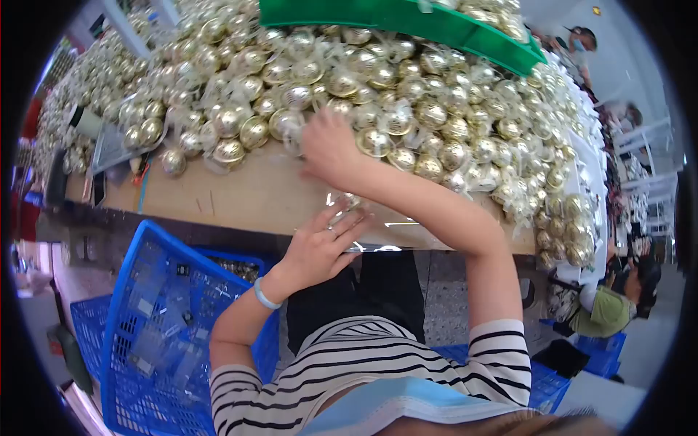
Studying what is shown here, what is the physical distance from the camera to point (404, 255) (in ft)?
1.997

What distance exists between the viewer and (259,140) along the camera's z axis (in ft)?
1.166

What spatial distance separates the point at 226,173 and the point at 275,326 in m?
0.300

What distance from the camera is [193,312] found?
0.670 meters

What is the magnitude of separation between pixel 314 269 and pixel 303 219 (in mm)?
116

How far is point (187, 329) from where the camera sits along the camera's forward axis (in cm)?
61.6

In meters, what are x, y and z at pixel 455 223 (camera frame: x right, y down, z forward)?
(0.128, 0.004, 0.257)

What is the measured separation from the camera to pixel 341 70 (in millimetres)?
314

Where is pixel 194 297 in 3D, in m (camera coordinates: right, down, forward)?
(-0.642, 0.315, 0.703)

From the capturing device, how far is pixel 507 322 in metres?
0.199

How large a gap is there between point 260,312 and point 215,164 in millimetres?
287

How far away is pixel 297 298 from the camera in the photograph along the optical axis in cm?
64.4

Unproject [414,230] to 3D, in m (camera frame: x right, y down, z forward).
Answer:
(0.118, 0.021, 0.408)

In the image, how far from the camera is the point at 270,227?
1.256 ft

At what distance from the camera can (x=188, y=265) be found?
0.674 m

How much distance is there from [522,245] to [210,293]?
114.3 centimetres
